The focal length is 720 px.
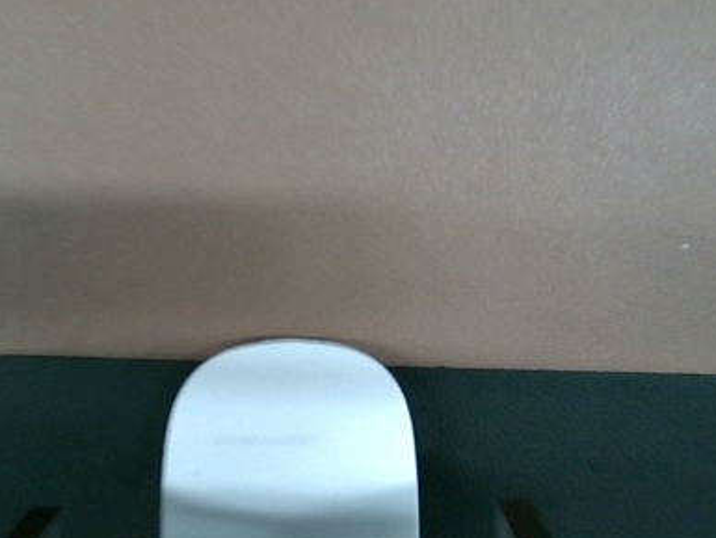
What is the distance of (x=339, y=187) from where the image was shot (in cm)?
17.3

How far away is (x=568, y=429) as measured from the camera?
0.608ft

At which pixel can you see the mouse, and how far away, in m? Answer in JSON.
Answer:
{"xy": [289, 507], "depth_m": 0.164}

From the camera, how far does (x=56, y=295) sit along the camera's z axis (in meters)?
0.173

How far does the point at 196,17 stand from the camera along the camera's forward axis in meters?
0.165

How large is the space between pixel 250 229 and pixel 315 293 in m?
0.022

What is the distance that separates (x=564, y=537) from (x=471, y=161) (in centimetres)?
10.0

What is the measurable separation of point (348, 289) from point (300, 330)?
16 millimetres

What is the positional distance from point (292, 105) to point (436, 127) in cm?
3.5

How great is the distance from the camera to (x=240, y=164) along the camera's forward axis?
17.1 cm

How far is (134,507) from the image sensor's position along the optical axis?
0.597ft

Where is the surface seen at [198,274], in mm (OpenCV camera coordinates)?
(-39, 1, 174)

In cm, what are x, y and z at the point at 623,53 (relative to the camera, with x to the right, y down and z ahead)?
(6.3, -5.2, 17.2)

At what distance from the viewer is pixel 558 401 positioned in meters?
0.184

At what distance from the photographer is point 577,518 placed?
189mm
